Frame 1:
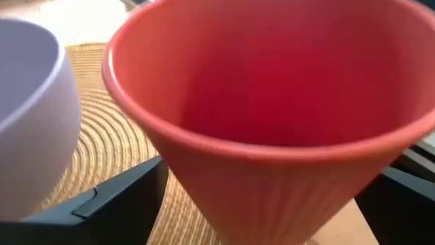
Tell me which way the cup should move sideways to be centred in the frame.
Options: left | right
right
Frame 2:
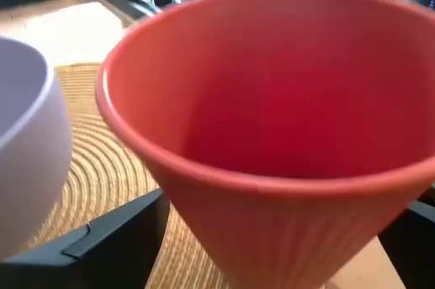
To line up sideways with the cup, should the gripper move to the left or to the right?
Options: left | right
left
